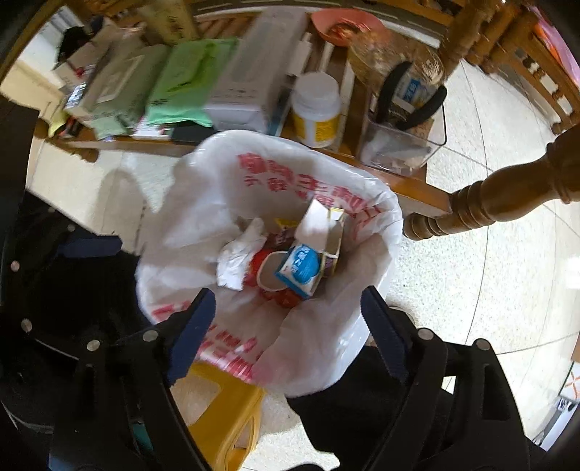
**Question:** Could you estimate how far the crowded wooden shelf located at <417, 188> is from the camera? Report lengths in centimeters. Answer in JSON.
**Answer:** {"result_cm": 24.0}

**Question:** Out of the spot at pixel <253, 317> and the spot at pixel <168, 310>, which is closer in? Answer in JSON.
**Answer:** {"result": "spot at pixel <168, 310>"}

**Question:** Which lies at a shorter distance from the camera: the spot at pixel <212, 257> or the spot at pixel <464, 185>? Answer in JSON.
**Answer:** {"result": "spot at pixel <212, 257>"}

**Question:** what depth is the spot at pixel <181, 176> at
Report lengths in centimeters. Answer in JSON.
**Answer:** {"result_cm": 20.6}

**Question:** Between the spot at pixel <253, 317> and the crowded wooden shelf located at <417, 188>, what's the distance? Report lengths in centimeters. Answer in JSON.
**Answer:** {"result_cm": 27.1}

**Question:** How much distance separates the camera from the spot at pixel <333, 220>? Report lengths in centimeters. Answer in JSON.
**Answer:** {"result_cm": 28.3}

**Question:** How much distance lies between the spot at pixel <212, 257> and the spot at pixel <181, 176>, point to point? Report lengths in centimeters. Answer in JSON.
**Answer:** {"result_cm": 15.0}

**Question:** In this image, is the spot at pixel <190, 299> over 60 centimetres away from the camera? Answer in JSON.
**Answer:** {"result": false}

